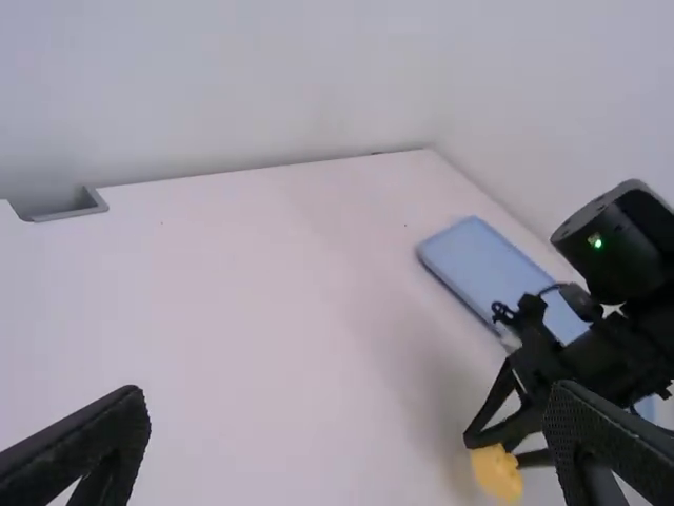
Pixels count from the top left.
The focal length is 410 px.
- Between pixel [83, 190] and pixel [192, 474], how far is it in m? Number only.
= 0.28
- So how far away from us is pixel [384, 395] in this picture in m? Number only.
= 0.37
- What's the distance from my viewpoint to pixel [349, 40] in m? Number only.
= 0.52
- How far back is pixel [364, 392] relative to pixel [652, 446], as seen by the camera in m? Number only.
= 0.30
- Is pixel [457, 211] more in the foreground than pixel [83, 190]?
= no
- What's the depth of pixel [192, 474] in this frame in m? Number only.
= 0.25
